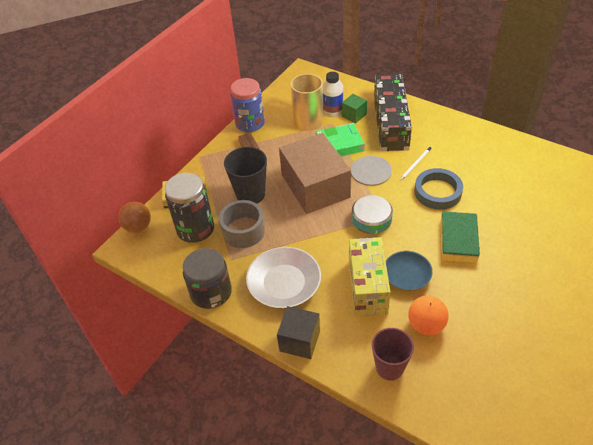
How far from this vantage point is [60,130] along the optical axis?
1.38 meters

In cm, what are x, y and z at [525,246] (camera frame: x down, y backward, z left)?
(4.9, -123.7, -46.2)

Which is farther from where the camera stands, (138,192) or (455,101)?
(455,101)

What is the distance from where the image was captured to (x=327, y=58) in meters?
3.27

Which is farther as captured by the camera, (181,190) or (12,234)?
(12,234)

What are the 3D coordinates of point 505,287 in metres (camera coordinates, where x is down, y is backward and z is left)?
(0.124, -1.176, -0.401)

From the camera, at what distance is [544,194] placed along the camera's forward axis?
52.16 inches

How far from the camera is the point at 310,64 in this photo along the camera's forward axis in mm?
1682

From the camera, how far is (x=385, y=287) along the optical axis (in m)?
1.10

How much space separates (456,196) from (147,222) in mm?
654

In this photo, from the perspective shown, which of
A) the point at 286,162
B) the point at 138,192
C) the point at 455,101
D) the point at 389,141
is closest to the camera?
the point at 286,162

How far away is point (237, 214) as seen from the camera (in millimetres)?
1316

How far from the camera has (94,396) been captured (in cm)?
207.1

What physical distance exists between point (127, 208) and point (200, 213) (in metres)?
0.17

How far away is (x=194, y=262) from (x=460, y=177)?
0.63 meters

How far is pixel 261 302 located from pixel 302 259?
0.13 meters

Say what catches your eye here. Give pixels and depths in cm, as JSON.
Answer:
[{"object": "pen", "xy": [416, 163], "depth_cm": 139.9}]

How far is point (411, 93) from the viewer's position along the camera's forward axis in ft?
9.97
